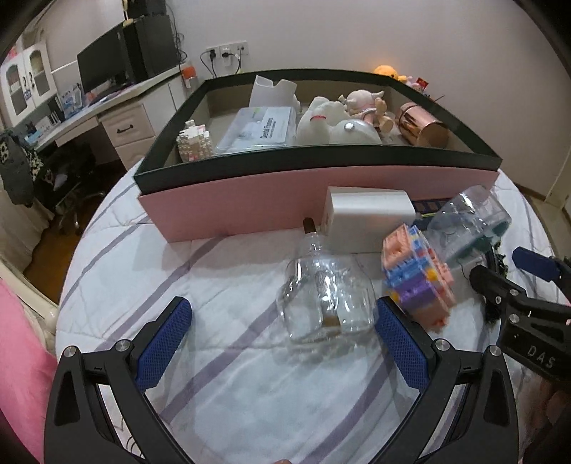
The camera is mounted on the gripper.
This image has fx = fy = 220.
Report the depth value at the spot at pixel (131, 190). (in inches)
7.2
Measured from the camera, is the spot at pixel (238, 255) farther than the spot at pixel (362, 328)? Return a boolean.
true
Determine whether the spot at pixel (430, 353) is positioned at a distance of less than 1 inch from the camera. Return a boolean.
false
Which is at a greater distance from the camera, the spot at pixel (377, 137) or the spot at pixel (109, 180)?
spot at pixel (109, 180)
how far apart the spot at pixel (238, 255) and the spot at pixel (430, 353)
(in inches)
4.5
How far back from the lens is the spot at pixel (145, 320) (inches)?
4.2
